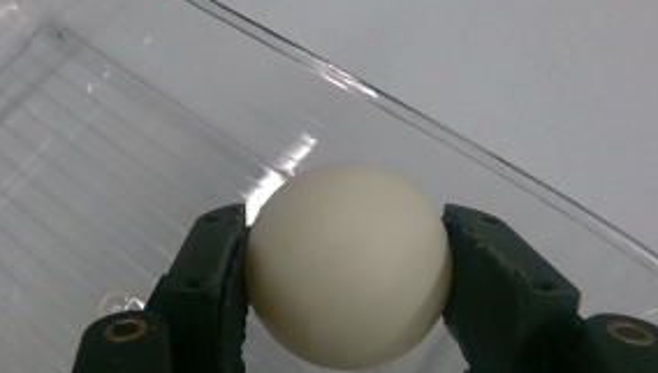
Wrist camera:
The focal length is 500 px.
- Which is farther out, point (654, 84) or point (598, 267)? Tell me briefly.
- Point (654, 84) is more distant.
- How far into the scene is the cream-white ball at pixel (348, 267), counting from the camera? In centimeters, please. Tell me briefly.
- It's 8.3 cm away.
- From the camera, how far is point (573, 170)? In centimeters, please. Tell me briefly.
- Somewhere near 20.2 cm.
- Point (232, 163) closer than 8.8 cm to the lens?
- No.
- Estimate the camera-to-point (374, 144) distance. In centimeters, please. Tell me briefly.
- It's about 20.9 cm away.
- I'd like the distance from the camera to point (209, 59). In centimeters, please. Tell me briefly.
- About 22.9 cm.
